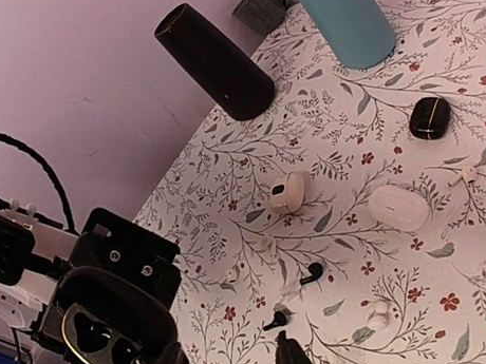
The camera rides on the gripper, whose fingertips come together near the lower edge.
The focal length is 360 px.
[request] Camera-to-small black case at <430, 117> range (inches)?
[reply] It's roughly 13.5 in from the lens.
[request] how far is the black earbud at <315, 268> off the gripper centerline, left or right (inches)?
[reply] Something like 3.7 in to the right.
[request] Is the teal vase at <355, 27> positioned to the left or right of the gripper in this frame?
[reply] That's right.
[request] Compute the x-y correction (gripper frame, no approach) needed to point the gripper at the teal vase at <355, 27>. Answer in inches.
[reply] Move the gripper 6.7 in to the right and 3.0 in up.
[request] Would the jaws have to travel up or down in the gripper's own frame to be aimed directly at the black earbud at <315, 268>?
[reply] Move down.
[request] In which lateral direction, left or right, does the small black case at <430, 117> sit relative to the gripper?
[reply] Going by the photo, right.
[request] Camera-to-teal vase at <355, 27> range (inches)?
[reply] I'd say 16.9 in.
